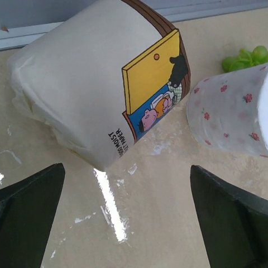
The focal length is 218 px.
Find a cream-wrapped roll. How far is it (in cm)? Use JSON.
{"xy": [85, 83], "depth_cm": 14.1}
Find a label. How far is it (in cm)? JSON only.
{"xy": [154, 95], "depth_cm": 16.5}
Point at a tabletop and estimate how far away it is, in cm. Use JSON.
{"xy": [146, 223], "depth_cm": 28.8}
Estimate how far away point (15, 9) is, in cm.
22.7
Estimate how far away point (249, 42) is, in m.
0.346
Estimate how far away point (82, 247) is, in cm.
25.6
